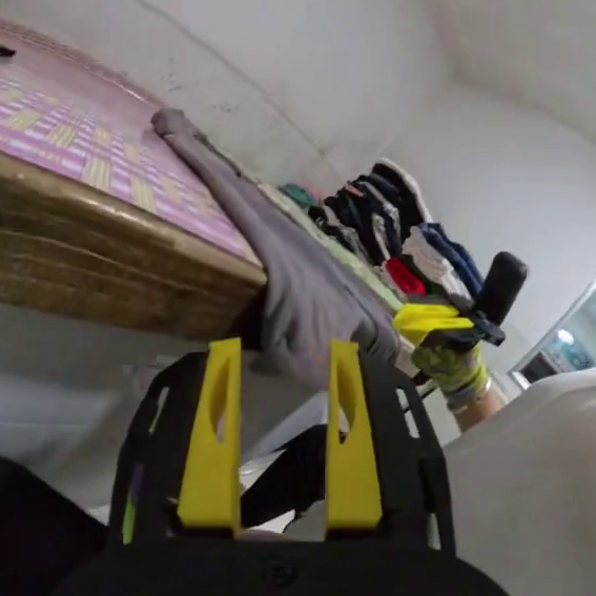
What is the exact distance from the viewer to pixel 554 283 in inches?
74.06

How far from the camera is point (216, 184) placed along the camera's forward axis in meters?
0.355

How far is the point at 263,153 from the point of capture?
2646 millimetres

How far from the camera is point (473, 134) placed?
2502 millimetres

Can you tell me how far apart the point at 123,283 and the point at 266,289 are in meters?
0.113

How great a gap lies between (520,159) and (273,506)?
10.724 feet

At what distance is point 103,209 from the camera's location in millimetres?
138

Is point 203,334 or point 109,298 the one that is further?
point 203,334

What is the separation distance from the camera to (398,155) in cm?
296.0

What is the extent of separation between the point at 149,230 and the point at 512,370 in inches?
103.45

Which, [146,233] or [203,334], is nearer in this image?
[146,233]

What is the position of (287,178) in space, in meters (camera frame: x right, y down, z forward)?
(-0.105, -1.220, 2.915)

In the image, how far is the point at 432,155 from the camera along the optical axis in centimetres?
273.4

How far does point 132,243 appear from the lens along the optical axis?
158 millimetres

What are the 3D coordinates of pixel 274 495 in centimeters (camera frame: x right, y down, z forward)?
(-7.4, 61.6, 79.5)

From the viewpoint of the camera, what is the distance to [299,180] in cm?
298.0

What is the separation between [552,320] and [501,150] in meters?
1.653

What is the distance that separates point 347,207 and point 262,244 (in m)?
1.294

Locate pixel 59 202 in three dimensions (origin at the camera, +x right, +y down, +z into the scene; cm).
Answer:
(-11.8, -5.2, 11.7)

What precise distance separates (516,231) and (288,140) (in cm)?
219.3
